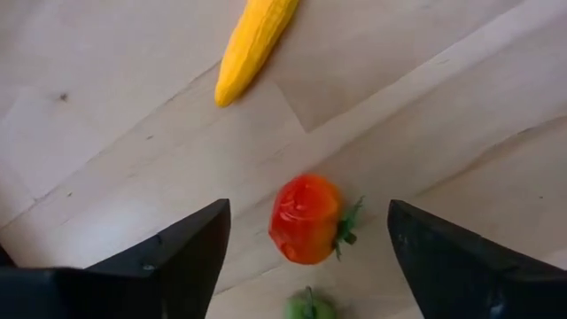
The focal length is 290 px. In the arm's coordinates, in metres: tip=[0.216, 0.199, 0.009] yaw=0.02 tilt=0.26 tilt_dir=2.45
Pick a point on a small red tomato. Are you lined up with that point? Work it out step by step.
Small red tomato: pixel (310, 227)
Where the gripper would land: (312, 212)
Offset right in the image ≈ 0.000 m
Offset up in the image ≈ -0.001 m
Image right, in the arm's axes = (cos(yaw), sin(yaw)) = (cos(0.02), sin(0.02)) = (1.000, 0.020)
Image up, in the arm's axes = (-sin(yaw), cos(yaw)) = (-0.020, 1.000)
Move = offset right × image right + offset up × image up = 0.000 × (1.000, 0.020) + (-0.001) × (-0.020, 1.000) = (0.000, -0.001) m
Goal = tip + move = (0.216, 0.199) + (0.000, -0.001) = (0.216, 0.198) m
Length of the move = √(0.000² + (-0.001)²) = 0.001 m
Lined up (within 0.02 m)? 0.001 < 0.02, so yes
